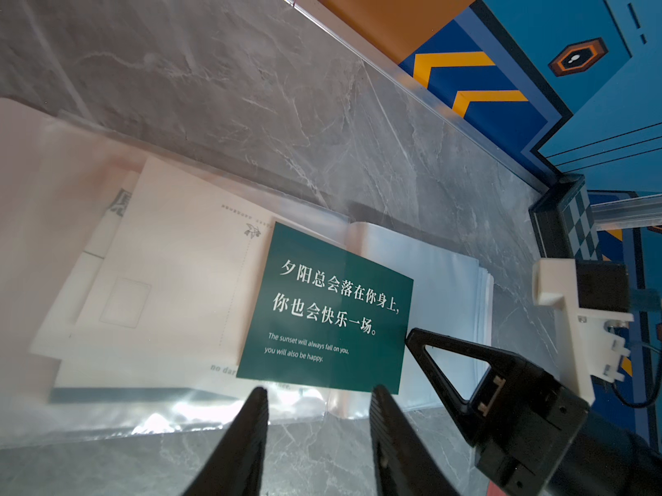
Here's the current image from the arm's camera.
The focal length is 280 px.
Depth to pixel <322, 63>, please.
Approximately 9.7 in.
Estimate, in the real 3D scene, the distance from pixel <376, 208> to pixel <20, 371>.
Approximately 10.1 in.
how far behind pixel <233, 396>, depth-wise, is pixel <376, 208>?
Approximately 4.2 in.
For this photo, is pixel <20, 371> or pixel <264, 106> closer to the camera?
Pixel <20, 371>.
